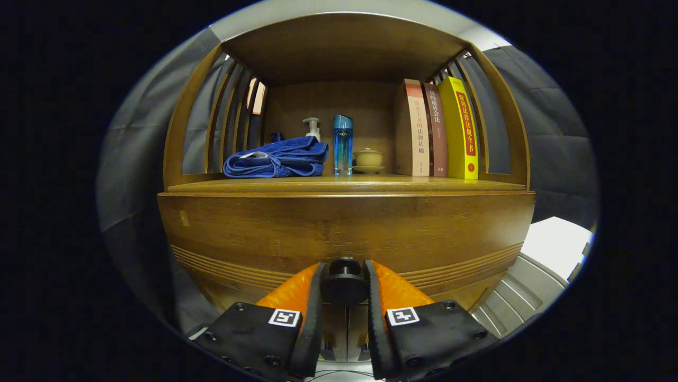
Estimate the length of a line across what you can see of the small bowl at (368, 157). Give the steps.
Real span: about 7.4 cm
Opposite edges: (354, 156), (382, 157)
Span in the image = sqrt((382 - 354)^2 + (157 - 156)^2) = 28 px
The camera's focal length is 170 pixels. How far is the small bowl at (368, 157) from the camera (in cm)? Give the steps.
Depth = focal length * real span / span in the image = 170 * 7.4 / 28 = 44.9 cm
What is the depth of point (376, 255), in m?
0.160
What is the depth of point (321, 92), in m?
0.479
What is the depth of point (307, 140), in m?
0.327
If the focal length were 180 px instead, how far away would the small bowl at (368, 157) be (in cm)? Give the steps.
Depth = focal length * real span / span in the image = 180 * 7.4 / 28 = 47.6 cm
